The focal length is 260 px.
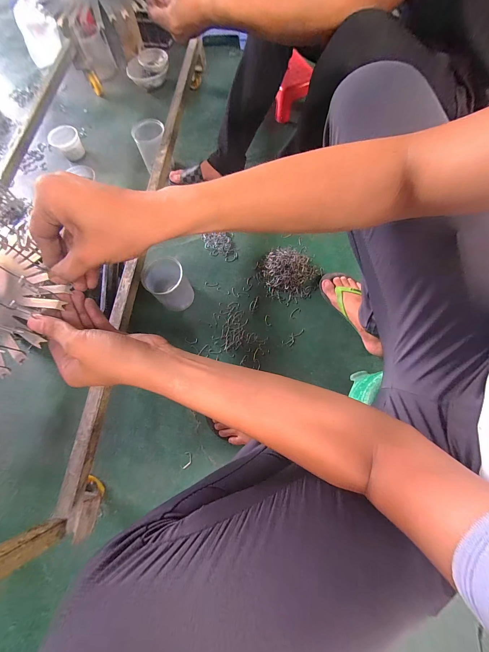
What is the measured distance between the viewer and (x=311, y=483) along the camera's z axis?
0.262 m

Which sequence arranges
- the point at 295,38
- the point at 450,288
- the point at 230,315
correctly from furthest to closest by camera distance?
the point at 230,315 → the point at 295,38 → the point at 450,288

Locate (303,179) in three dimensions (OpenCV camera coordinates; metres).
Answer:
(0.057, -0.141, 0.245)

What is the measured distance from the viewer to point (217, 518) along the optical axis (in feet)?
0.695

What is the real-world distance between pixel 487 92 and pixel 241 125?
21.75 inches

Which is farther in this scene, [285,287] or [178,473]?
[285,287]

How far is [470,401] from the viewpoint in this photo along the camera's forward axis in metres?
0.296

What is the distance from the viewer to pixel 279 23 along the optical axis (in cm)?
43.2

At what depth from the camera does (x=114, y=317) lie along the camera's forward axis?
573 mm

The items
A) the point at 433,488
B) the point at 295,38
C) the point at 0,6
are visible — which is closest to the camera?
the point at 433,488

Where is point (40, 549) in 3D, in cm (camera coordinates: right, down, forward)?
(-31.3, 34.2, 39.2)

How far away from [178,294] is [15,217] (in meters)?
0.671

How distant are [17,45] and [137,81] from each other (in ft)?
2.376

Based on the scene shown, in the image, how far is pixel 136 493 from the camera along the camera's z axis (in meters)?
0.587

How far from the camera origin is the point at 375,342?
60.6 cm

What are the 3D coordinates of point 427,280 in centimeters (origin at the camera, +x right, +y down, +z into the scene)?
(23.8, -6.0, 33.3)

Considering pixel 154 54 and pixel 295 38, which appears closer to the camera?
pixel 295 38

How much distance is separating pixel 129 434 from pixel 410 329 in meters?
0.649

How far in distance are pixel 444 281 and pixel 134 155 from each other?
1.031 metres

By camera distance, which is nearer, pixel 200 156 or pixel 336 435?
pixel 336 435

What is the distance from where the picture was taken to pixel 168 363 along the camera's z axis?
0.837ft

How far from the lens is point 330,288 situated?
70.5cm

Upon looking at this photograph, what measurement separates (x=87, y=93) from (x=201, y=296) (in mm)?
1037
